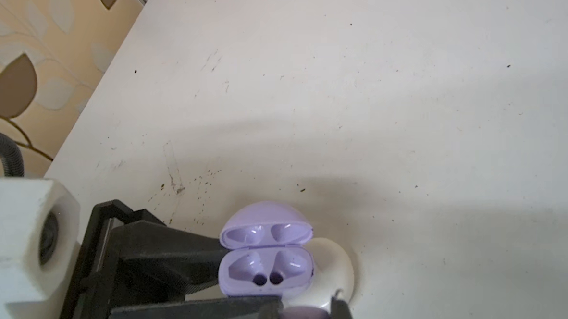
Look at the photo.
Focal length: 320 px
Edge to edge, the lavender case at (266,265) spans 4 centimeters.
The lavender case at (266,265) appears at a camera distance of 17 centimeters.
